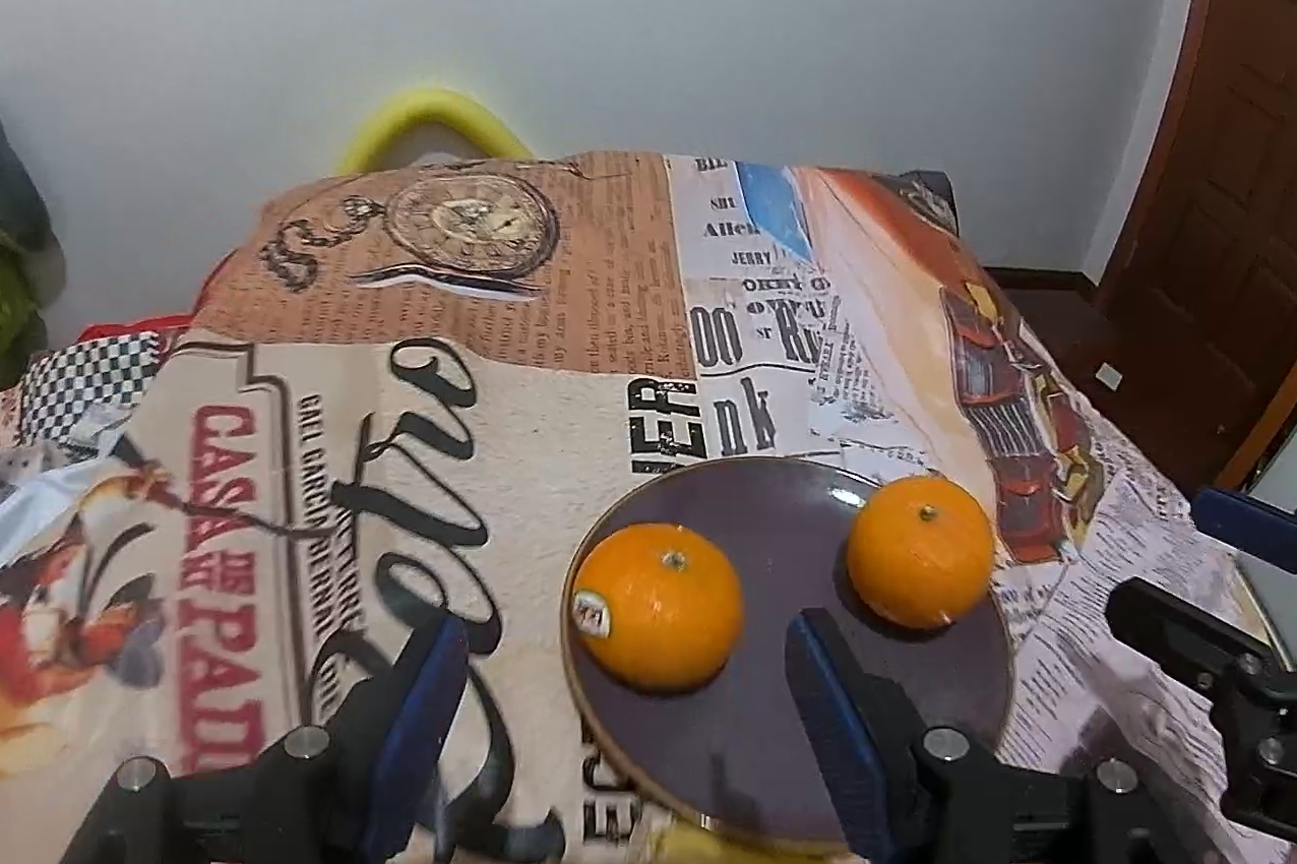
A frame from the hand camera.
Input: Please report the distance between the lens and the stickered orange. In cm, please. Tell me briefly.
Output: The stickered orange is at a depth of 20.4 cm.
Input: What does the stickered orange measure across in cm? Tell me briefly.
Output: The width of the stickered orange is 6.2 cm.
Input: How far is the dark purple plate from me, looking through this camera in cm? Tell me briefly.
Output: Measured from the camera, the dark purple plate is 22.9 cm away.
